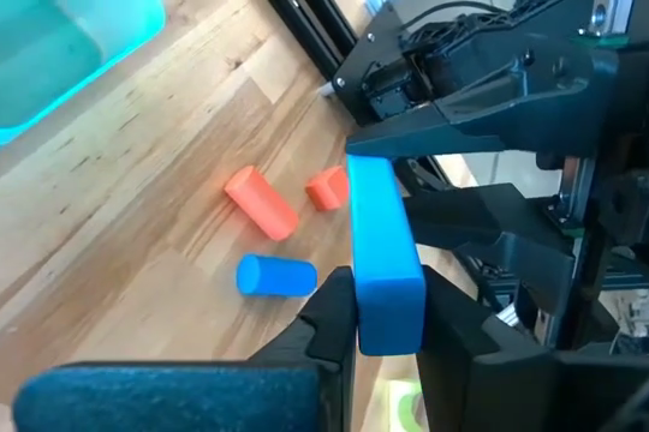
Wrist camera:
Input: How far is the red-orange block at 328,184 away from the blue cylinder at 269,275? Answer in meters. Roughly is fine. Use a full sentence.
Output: The real-world distance between the red-orange block at 328,184 and the blue cylinder at 269,275 is approximately 0.11 meters.
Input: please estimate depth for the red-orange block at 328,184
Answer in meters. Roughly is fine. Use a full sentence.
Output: From the lens, the red-orange block at 328,184 is about 0.37 meters away.
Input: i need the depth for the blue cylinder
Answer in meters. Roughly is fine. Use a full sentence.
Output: From where the picture was taken, the blue cylinder is about 0.30 meters away.
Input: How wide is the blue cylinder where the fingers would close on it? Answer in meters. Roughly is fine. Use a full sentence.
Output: To fit around the blue cylinder, the fingers should spread 0.03 meters.
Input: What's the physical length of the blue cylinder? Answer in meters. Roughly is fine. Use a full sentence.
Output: The longest visible dimension of the blue cylinder is 0.07 meters.
